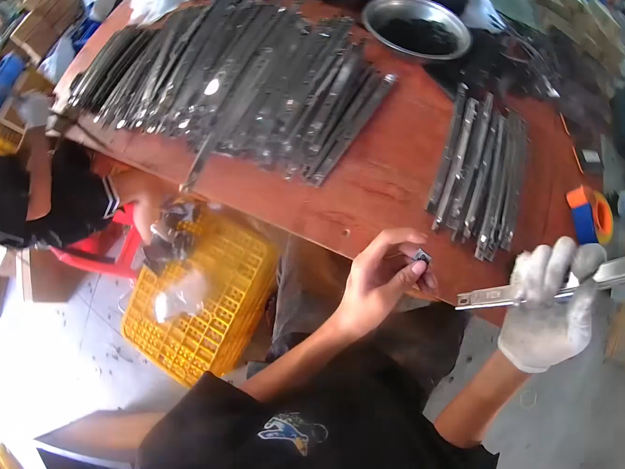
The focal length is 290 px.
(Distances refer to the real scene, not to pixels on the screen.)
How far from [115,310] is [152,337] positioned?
1.805ft

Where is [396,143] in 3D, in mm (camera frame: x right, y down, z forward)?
(156, -168, 499)

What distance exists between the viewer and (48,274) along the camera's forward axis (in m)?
1.925

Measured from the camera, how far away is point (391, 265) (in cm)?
31.5

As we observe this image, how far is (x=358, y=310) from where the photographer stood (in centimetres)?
29.7

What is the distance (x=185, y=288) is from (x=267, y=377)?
0.594 metres

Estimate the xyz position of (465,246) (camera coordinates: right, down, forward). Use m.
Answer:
(0.265, 0.019, 0.448)

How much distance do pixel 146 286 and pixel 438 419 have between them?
0.956 meters

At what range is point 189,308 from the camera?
84.2cm

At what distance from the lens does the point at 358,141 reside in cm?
50.6

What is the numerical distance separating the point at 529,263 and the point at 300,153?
0.399 metres

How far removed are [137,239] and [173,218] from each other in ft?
1.221

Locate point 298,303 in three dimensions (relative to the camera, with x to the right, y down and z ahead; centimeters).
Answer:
(-2.9, 15.0, 61.7)

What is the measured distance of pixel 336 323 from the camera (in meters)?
0.322

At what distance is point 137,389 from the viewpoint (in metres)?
1.169

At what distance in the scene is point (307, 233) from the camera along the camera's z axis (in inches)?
19.80

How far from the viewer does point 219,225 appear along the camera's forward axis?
90.8 cm
